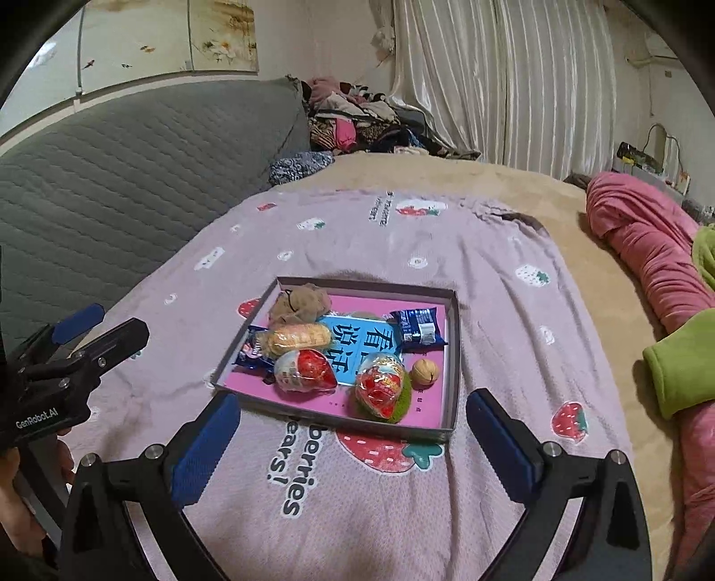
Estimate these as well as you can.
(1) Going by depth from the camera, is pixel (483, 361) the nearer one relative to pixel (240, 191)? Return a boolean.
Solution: True
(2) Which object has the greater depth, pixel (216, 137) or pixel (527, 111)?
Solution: Looks like pixel (527, 111).
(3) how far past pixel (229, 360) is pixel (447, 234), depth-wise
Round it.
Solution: Around 20cm deeper.
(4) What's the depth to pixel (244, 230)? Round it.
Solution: About 68cm.
